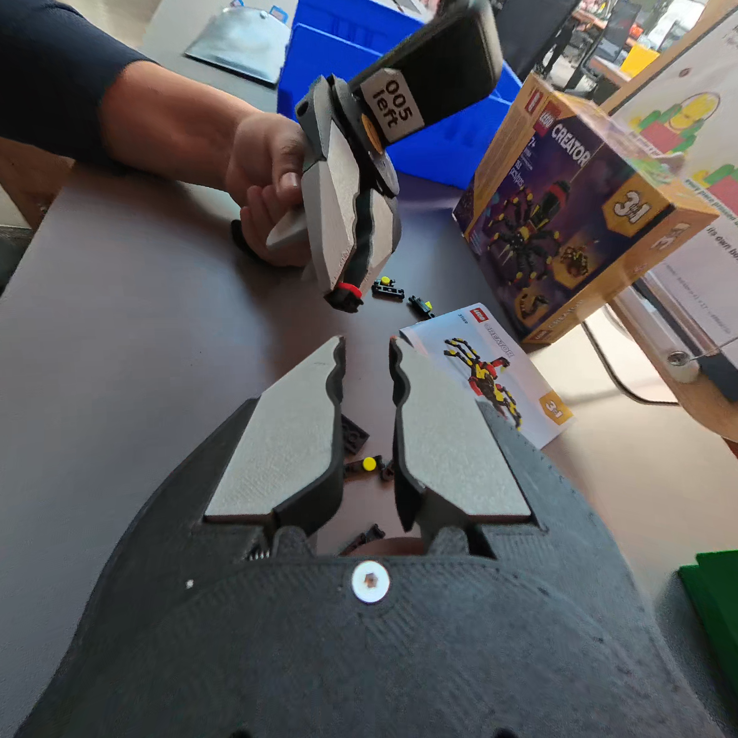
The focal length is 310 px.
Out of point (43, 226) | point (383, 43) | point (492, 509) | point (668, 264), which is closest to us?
point (492, 509)

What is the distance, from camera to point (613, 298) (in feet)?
0.874

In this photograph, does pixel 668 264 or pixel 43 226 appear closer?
pixel 43 226

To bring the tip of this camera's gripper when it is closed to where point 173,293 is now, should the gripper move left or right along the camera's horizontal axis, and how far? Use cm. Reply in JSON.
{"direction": "left", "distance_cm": 13.8}

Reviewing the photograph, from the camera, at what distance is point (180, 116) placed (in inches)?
9.01

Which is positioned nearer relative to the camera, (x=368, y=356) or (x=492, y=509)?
(x=492, y=509)

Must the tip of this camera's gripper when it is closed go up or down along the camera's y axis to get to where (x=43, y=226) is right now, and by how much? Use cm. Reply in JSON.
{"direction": "up", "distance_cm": 8.6}

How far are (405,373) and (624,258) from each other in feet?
0.685

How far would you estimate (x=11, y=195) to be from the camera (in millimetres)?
852

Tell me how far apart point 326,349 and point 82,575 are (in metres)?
0.146

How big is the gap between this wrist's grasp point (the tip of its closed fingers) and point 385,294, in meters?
0.134

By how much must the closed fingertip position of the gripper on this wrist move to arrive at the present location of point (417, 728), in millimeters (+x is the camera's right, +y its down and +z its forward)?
(6, 57, -116)

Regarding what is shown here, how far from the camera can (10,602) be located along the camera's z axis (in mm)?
125

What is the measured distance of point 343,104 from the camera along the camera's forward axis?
0.578ft

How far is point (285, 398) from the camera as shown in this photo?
3.75 inches

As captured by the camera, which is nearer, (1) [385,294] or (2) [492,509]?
(2) [492,509]

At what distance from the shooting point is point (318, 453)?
77mm

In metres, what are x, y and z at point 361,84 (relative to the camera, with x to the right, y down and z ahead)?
(-0.005, -0.184, 0.200)

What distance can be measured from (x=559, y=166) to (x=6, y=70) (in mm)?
401

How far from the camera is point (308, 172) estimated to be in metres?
0.150

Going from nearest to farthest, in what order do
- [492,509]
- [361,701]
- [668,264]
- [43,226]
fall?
1. [361,701]
2. [492,509]
3. [43,226]
4. [668,264]

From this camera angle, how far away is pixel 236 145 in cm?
21.8

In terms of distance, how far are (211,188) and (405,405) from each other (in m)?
0.304

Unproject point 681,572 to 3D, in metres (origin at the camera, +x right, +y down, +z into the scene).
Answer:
(0.215, 0.141, 0.213)

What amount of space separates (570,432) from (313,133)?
27.6 centimetres

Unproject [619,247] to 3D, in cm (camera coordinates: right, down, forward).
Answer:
(17.1, -8.3, 21.1)

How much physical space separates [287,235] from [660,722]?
190 mm
